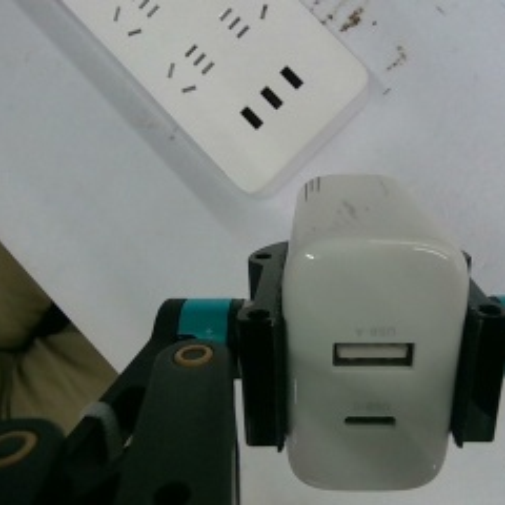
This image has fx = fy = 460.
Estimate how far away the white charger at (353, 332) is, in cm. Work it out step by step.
Actual size ≈ 3.0 cm
Opposite edges: (287, 332), (461, 332)
Size in the image = 461 - 287 = 174 px
Distance = focal length * actual size / size in the image = 460 * 3.0 / 174 = 7.9 cm
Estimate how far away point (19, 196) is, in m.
0.27
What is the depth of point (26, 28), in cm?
27.0
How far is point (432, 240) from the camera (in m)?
0.07
